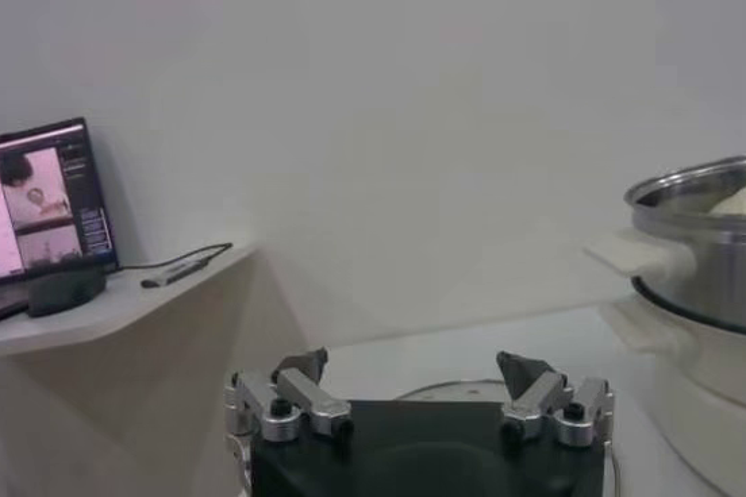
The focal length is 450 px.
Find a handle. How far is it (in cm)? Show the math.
Pixel: (643, 255)
Edge pixels: (596, 242), (692, 271)
Size in the image = sqrt((692 - 596)**2 + (271 - 242)**2) = 100 px
Actual size ~ 7.3 cm
Depth = focal length * actual size / size in the image = 450 * 7.3 / 100 = 32.9 cm
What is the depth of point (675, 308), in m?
0.312
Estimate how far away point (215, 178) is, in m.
0.732
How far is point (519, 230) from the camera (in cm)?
68.7
